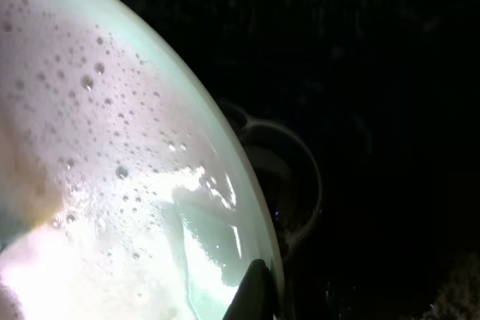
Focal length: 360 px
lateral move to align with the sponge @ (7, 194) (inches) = left: 3.2
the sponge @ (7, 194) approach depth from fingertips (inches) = 0.9
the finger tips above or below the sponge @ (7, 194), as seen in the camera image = below
